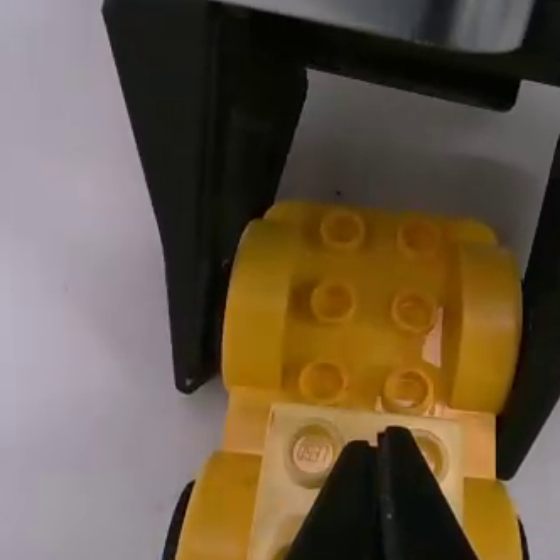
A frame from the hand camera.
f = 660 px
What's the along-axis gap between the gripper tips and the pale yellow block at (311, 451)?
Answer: 0.7 centimeters
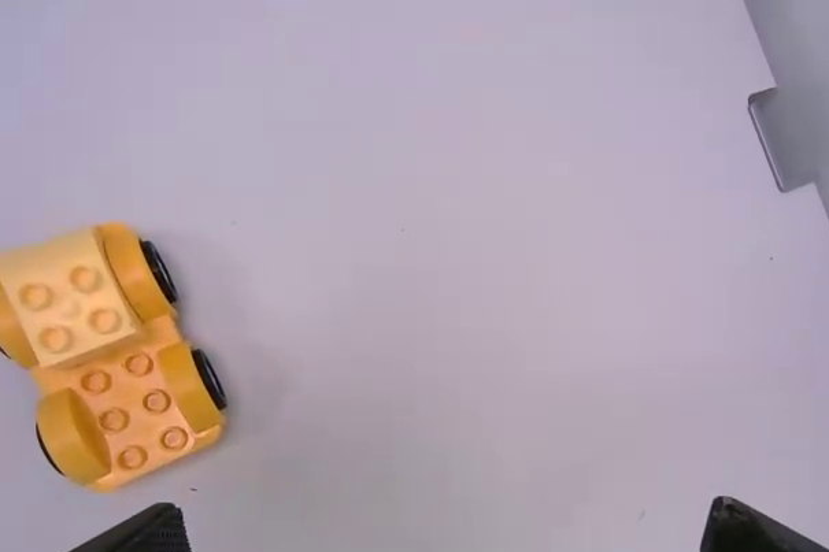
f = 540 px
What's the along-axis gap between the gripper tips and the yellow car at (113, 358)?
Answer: 10.8 centimeters
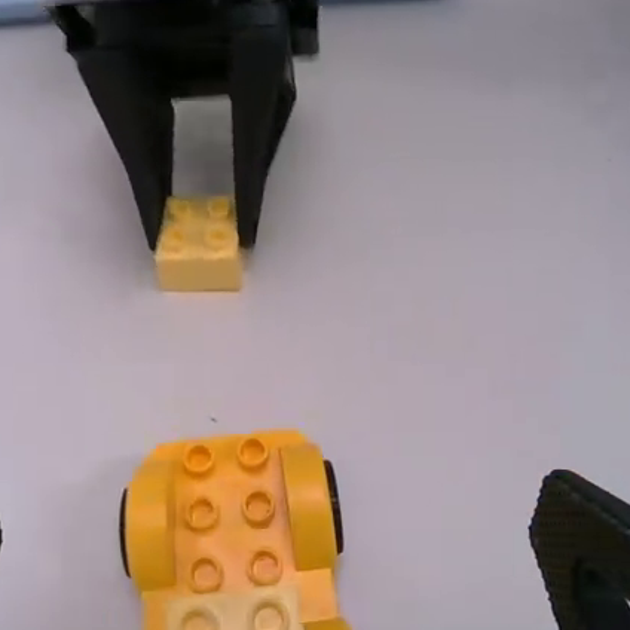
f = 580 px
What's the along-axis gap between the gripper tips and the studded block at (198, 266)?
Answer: 14.3 centimeters
